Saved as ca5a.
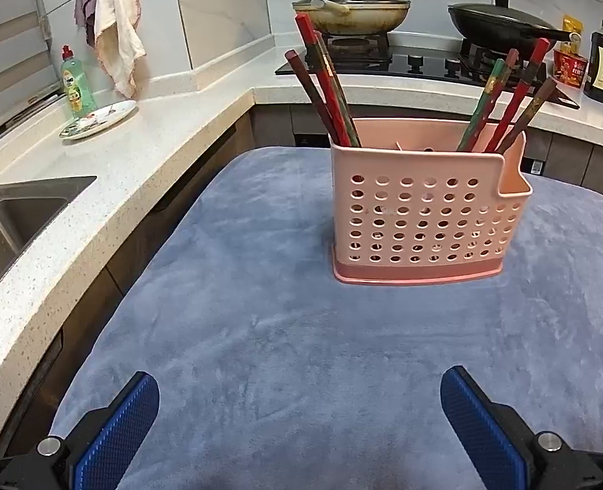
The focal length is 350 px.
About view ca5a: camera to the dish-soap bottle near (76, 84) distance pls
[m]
0.719

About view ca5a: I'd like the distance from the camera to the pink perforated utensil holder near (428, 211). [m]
0.276

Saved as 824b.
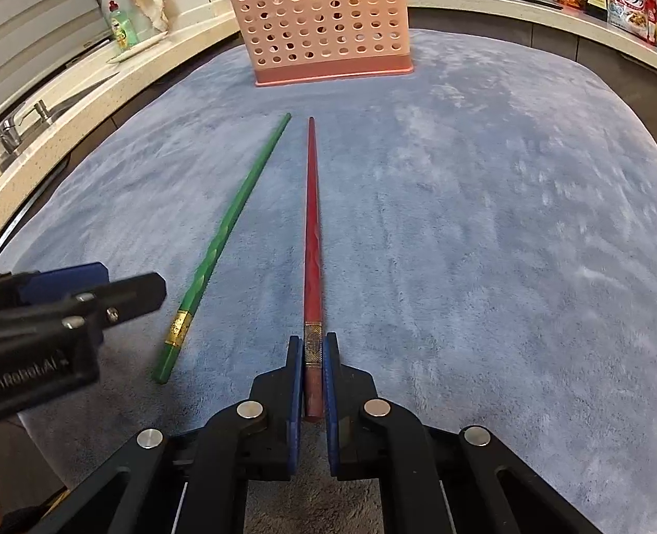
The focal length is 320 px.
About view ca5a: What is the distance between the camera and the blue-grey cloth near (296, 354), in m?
0.281

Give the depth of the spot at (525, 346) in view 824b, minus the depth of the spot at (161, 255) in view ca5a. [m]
-0.270

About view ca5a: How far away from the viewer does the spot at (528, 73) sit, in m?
0.186

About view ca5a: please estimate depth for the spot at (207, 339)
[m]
0.298

